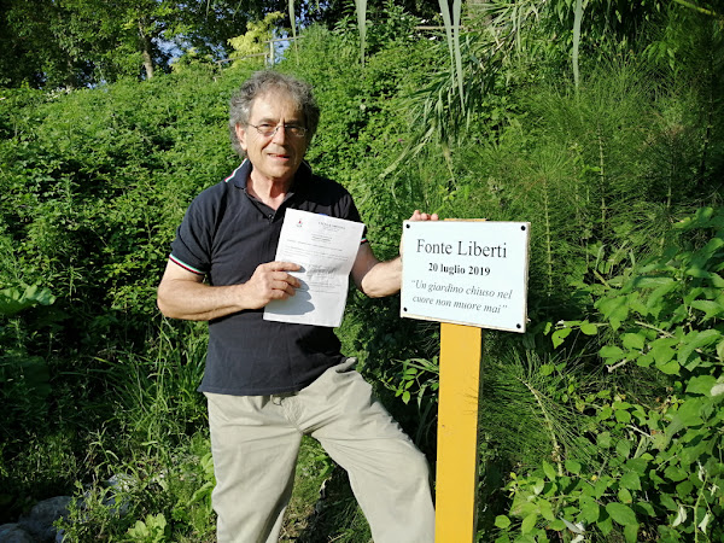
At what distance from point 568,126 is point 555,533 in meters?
1.58

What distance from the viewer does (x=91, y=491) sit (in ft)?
8.81

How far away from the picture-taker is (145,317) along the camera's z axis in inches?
163

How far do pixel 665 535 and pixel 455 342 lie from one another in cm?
86

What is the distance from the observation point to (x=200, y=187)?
4785 millimetres

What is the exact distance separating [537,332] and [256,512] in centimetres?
110

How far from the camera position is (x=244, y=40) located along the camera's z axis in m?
15.3

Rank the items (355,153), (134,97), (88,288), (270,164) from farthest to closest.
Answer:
(134,97), (355,153), (88,288), (270,164)

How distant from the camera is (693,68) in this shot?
225 cm

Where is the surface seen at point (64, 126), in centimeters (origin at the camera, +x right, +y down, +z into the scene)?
(-314, -154, 623)

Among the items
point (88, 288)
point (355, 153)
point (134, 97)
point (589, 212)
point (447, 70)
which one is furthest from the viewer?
point (134, 97)

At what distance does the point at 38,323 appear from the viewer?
3613 millimetres

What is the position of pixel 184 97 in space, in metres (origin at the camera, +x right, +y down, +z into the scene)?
(-2.48, -2.43, 8.22)

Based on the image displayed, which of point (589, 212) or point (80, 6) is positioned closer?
point (589, 212)

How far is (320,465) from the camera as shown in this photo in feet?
9.43

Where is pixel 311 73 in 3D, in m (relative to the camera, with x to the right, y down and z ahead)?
(-0.57, -2.27, 6.75)

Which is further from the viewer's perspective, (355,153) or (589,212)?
(355,153)

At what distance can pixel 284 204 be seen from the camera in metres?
2.00

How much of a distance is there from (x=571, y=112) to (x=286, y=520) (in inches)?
85.8

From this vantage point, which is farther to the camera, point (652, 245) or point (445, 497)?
point (652, 245)

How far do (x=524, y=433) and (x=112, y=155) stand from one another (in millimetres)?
5002

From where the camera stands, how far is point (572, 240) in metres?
2.32

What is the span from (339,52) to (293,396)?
6085mm
